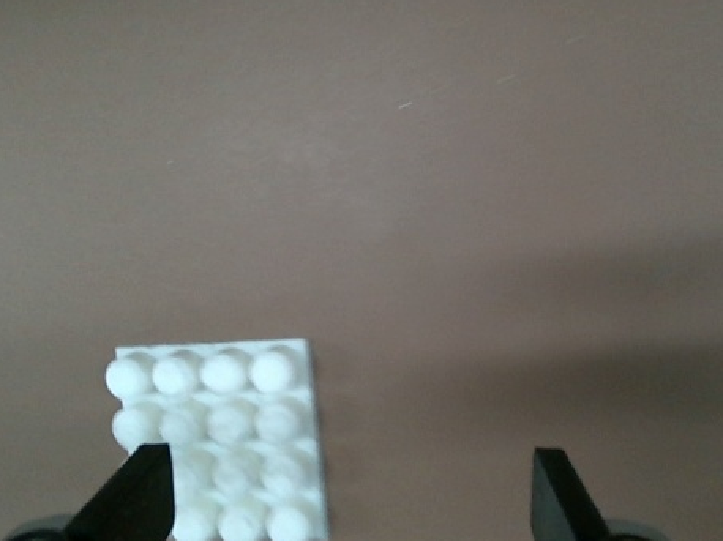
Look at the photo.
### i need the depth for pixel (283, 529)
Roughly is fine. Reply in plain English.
The camera is 37 cm from pixel (283, 529).

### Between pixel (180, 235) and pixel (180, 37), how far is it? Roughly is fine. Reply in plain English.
12 cm

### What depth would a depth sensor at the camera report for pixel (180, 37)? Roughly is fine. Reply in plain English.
About 37 cm from the camera.

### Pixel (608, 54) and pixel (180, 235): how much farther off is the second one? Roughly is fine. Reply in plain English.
Depth difference is 7 cm.

